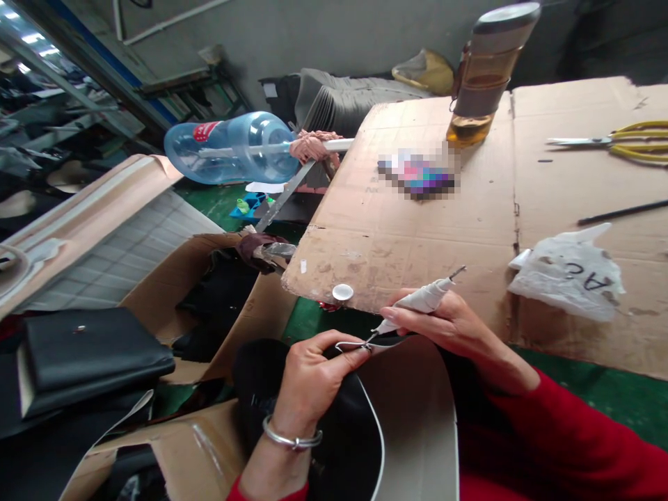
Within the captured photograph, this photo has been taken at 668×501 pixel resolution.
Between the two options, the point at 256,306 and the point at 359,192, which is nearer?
the point at 359,192

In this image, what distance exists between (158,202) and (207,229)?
278 millimetres

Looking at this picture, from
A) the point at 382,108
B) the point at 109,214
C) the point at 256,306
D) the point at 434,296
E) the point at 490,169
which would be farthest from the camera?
the point at 109,214

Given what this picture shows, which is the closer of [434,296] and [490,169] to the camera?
[434,296]

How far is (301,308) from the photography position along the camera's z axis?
1.028 m

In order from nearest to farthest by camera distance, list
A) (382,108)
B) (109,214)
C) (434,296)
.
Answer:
(434,296)
(382,108)
(109,214)

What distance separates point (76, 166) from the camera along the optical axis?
1.229 m

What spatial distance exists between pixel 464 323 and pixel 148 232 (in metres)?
1.206

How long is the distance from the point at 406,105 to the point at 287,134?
0.351 m

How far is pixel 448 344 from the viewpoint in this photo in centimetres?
22.0

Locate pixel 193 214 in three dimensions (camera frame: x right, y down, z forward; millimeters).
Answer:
(-718, -242, 1112)

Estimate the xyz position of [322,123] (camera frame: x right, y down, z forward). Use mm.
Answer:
(-43, -618, 785)

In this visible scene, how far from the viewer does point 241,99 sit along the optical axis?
162.5cm

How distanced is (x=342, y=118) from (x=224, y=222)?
49.42 inches

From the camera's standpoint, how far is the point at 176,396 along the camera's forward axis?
2.991ft

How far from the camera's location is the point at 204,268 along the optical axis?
105.3 cm

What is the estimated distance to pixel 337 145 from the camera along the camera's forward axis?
1.978 feet

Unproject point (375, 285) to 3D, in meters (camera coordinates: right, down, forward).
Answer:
(0.063, 0.071, 0.332)

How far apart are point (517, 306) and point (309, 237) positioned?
0.336 meters

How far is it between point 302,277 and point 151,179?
1.085 m

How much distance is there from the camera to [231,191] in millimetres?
1809

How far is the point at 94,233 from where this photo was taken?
0.800 m
